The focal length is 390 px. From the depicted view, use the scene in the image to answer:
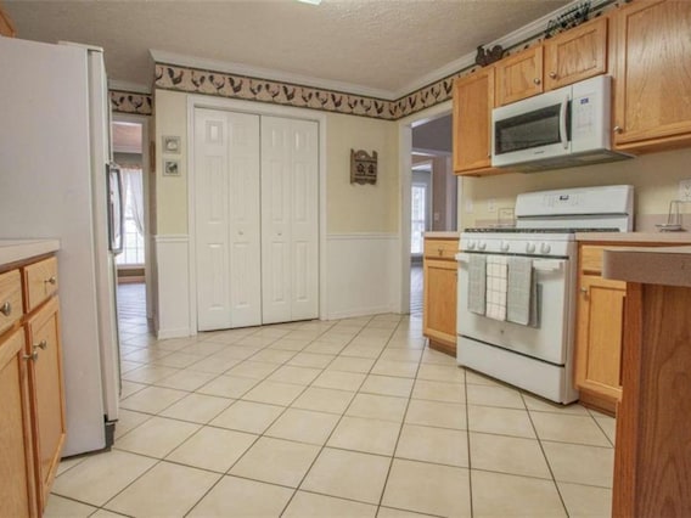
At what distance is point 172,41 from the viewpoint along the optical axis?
2.99 metres

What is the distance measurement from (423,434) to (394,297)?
265 centimetres

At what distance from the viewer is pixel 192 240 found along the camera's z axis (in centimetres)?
337

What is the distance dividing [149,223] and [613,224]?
12.5 feet

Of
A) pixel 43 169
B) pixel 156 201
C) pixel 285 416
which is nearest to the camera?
pixel 43 169

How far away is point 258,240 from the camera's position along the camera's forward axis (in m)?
3.67

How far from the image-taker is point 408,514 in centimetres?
126

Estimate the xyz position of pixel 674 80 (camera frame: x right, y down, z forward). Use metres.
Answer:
(1.52, -0.82, 1.89)

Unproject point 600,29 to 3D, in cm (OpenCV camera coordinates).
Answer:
(134, -121, 213)

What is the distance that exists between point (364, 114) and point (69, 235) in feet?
10.8

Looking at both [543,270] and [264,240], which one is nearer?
[543,270]

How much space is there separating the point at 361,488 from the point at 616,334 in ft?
4.46

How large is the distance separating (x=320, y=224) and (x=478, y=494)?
294cm

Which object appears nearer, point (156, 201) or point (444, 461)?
point (444, 461)

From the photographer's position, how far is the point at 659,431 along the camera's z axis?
0.54 metres

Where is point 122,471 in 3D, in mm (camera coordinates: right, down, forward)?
(-847, 804, 1464)

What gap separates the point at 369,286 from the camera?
169 inches

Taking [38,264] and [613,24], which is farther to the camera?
[613,24]

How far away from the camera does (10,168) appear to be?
4.41 ft

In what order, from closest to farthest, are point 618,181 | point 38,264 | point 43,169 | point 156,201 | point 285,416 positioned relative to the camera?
point 38,264 < point 43,169 < point 285,416 < point 618,181 < point 156,201

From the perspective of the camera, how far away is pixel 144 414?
193cm

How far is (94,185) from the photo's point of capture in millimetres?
1489

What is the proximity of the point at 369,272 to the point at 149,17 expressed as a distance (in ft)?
9.56
